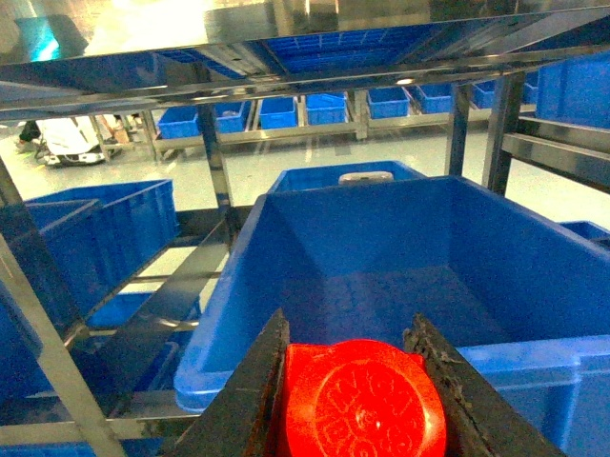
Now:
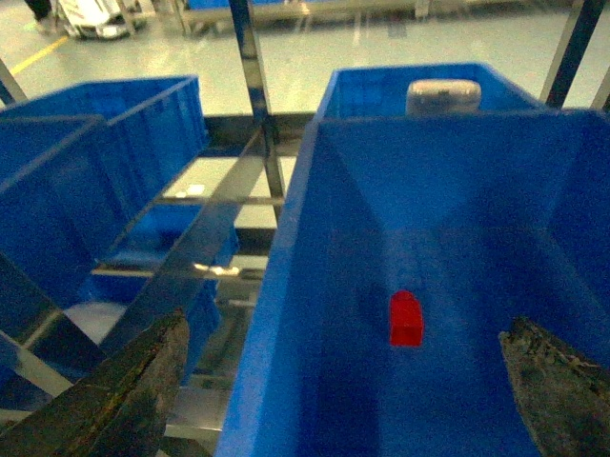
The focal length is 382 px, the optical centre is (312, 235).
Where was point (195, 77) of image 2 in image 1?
[170, 180]
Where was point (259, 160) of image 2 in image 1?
[224, 245]
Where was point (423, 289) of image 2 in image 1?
[354, 311]
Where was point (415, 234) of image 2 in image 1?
[348, 277]
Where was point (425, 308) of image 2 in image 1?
[355, 322]
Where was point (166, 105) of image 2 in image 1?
[146, 198]
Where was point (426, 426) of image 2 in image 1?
hidden
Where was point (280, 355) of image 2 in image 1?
[235, 298]
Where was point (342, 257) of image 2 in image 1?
[291, 296]
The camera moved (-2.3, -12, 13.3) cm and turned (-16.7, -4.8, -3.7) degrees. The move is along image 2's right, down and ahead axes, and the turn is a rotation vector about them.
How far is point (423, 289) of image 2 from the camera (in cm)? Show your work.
Match in image 1: (354, 311)
Lens distortion: small
Corrected for the turn = (354, 311) rotated by (16.7, 4.8, 3.7) degrees = (385, 202)
Disparity in y = 202 - 289 = -87 px
Pixels from centre = 202 - 235 = -33 px
Depth = (focal length * move down - pixels from centre * move ahead) / disparity = (382 * (-12) - (-33) * 13.3) / (-87) = (-4584 - (-438.9)) / (-87) = -4145.1 / (-87) = 47.6 cm
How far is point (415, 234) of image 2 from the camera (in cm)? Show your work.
Match in image 1: (348, 277)
Lens distortion: small
Corrected for the turn = (348, 277) rotated by (16.7, 4.8, 3.7) degrees = (382, 168)
Disparity in y = 168 - 234 = -66 px
Pixels from centre = 168 - 235 = -67 px
Depth = (focal length * move down - pixels from centre * move ahead) / disparity = (382 * (-12) - (-67) * 13.3) / (-66) = (-4584 - (-891.1)) / (-66) = -3692.9 / (-66) = 56.0 cm
